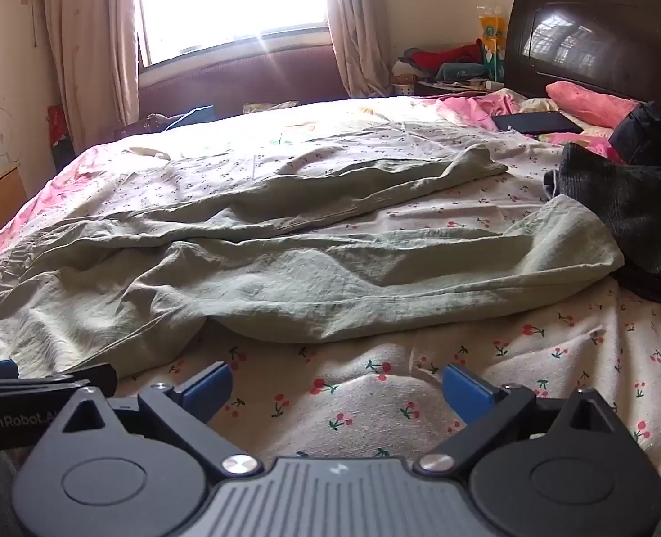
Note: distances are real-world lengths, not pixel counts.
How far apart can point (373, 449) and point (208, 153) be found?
0.706 meters

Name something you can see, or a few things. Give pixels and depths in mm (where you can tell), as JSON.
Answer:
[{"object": "dark wooden headboard", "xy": [611, 41]}, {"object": "pink pillow", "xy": [590, 102], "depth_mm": 511}, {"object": "dark grey knit garment", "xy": [636, 218]}]

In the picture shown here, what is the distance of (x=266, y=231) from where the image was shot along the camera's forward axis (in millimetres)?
343

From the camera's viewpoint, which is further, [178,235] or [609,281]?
[178,235]

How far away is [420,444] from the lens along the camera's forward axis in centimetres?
15.6

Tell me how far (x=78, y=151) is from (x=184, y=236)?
7.796ft

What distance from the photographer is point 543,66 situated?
0.947 m

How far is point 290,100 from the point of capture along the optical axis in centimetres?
197.7

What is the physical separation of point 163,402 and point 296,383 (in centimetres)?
13.5

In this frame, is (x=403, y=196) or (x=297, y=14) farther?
(x=297, y=14)

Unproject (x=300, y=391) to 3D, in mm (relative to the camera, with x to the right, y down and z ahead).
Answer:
(-19, 75, 195)

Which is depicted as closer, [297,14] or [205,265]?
[205,265]

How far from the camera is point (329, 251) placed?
0.294 metres

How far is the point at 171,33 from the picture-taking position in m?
1.870

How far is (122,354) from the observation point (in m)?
0.204

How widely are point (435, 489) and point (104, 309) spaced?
328mm

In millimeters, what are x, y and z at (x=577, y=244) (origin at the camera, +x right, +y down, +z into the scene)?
(219, -25, 239)

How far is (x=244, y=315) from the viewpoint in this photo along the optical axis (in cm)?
20.7
